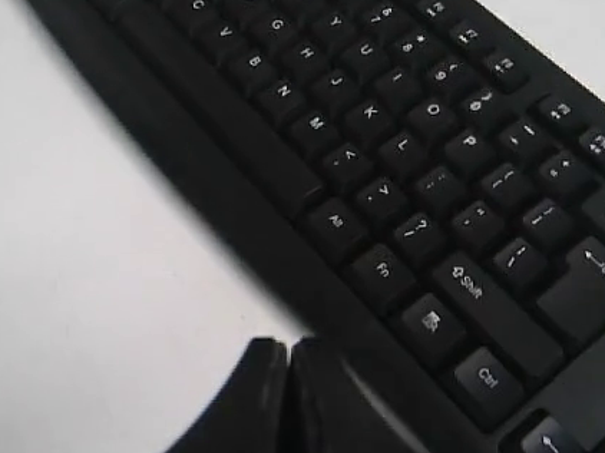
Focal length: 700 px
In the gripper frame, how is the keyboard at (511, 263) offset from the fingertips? right 7.9 cm / down 2.1 cm / forward 11.9 cm
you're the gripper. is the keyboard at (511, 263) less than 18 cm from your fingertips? yes
